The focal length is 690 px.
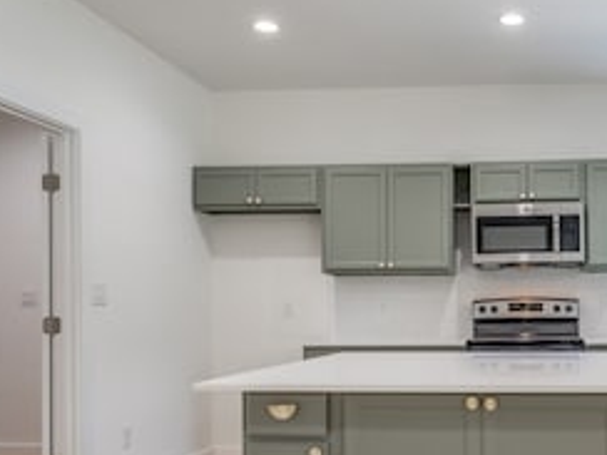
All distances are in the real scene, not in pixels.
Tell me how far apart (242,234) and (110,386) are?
171 cm

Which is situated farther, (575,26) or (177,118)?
(177,118)

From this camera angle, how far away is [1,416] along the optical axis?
6.26 meters

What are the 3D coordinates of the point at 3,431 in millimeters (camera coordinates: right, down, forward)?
(-2279, 1678, 6239)

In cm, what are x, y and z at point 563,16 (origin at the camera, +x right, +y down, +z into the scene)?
(149, -122, 389)

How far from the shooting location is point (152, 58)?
5.22m

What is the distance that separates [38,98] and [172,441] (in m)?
2.36

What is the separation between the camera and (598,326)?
4.82 m

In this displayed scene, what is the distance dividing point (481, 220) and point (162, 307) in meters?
2.26

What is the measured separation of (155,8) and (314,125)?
160 centimetres

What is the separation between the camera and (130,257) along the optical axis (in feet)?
15.7

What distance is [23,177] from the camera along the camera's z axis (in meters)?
6.42

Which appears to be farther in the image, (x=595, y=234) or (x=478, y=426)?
(x=595, y=234)

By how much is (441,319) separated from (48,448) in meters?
2.65

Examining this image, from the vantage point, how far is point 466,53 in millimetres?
4653

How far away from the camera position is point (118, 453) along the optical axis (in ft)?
14.7

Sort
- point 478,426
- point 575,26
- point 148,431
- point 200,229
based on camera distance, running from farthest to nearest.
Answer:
point 200,229 > point 148,431 > point 575,26 > point 478,426

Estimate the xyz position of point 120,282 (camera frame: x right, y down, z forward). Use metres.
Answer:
(-1.04, 0.36, 4.67)

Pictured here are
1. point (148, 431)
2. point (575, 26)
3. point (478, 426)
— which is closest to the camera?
point (478, 426)

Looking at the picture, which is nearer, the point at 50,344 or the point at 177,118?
the point at 50,344

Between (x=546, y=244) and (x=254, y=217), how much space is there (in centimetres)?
231

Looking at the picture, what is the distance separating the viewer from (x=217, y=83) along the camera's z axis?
582cm

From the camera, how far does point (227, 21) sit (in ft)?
14.9
